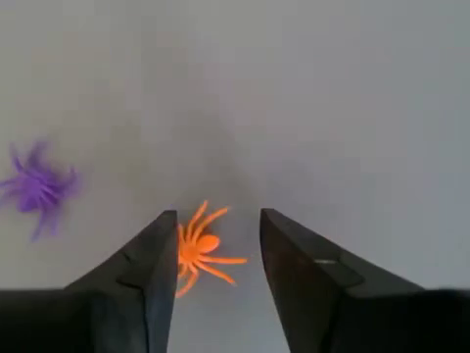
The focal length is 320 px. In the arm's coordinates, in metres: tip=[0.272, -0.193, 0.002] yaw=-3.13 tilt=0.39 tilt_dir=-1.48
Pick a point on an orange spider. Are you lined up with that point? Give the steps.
Orange spider: pixel (201, 252)
Going straight down, the gripper lands at: (217, 225)
Error right in the picture ~ -0.006 m
Error up in the picture ~ -0.010 m
Picture right, in the arm's axes = (cos(yaw), sin(yaw)) = (cos(-3.13), sin(-3.13)) = (-1.000, -0.012)
Picture up, in the arm's axes = (-sin(yaw), cos(yaw)) = (0.012, -1.000)
Move = error right * picture right + error up * picture up = -0.006 * (-1.000, -0.012) + (-0.010) * (0.012, -1.000) = (0.006, 0.010) m
Target = tip + move = (0.272, -0.193) + (0.006, 0.010) = (0.278, -0.183) m
Distance to move = sqrt(0.006**2 + 0.010**2) = 0.012 m
Lined up (within 0.02 m)? 0.012 < 0.02, so yes
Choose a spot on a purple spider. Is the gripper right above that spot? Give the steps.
Purple spider: pixel (34, 186)
Going straight down, the gripper lands at: (217, 225)
Error right in the picture ~ -0.067 m
Error up in the picture ~ 0.014 m
Picture right, in the arm's axes = (cos(yaw), sin(yaw)) = (cos(-3.13), sin(-3.13)) = (-1.000, -0.012)
Picture up, in the arm's axes = (-sin(yaw), cos(yaw)) = (0.012, -1.000)
Move = error right * picture right + error up * picture up = -0.067 * (-1.000, -0.012) + 0.014 * (0.012, -1.000) = (0.067, -0.013) m
Target = tip + move = (0.272, -0.193) + (0.067, -0.013) = (0.339, -0.206) m
Distance to move = sqrt(0.067**2 + (-0.013)**2) = 0.068 m
Lined up (within 0.02 m)? 0.068 >= 0.02, so no
